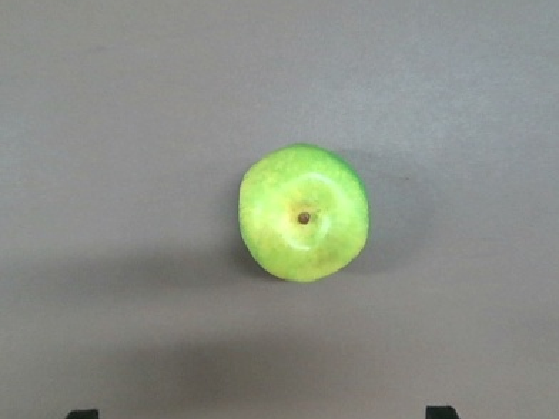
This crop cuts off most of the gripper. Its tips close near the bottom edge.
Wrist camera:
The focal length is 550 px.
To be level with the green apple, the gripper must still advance 6 inches.
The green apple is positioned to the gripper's right.
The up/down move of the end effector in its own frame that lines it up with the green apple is 2 inches up.
